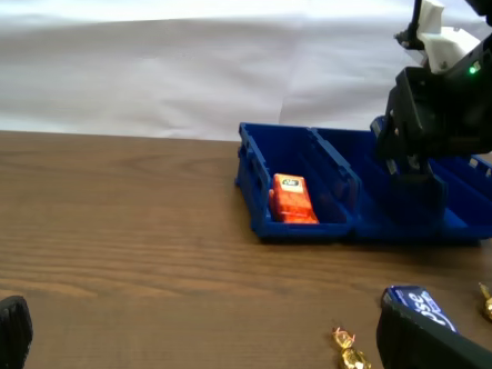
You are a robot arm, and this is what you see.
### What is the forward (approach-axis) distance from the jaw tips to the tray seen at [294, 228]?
About 25.4 centimeters along the axis.

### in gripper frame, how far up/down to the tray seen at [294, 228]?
Shift 13.1 centimeters down.

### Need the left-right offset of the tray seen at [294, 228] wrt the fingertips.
Just about 8.6 centimeters to the right.

